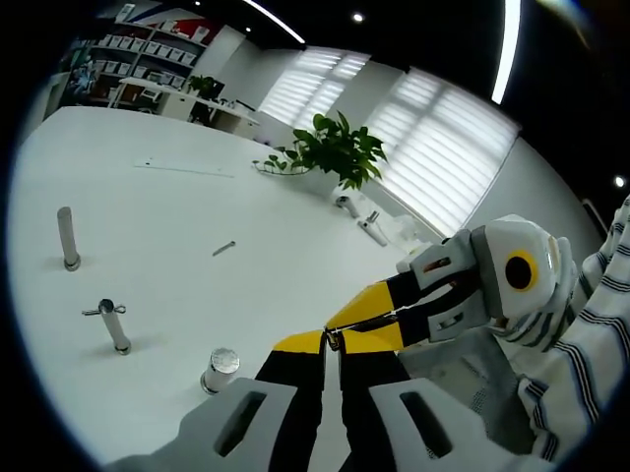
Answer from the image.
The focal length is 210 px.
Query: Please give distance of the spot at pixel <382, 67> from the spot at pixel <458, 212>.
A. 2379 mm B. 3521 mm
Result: A
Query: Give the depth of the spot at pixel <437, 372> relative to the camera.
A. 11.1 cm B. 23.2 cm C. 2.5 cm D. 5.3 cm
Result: B
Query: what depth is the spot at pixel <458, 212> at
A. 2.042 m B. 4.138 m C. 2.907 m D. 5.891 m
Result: A
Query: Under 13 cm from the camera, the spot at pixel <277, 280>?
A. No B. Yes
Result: A
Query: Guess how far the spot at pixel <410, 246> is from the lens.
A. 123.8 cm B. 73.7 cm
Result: A
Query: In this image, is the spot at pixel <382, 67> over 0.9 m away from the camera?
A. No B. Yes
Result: B
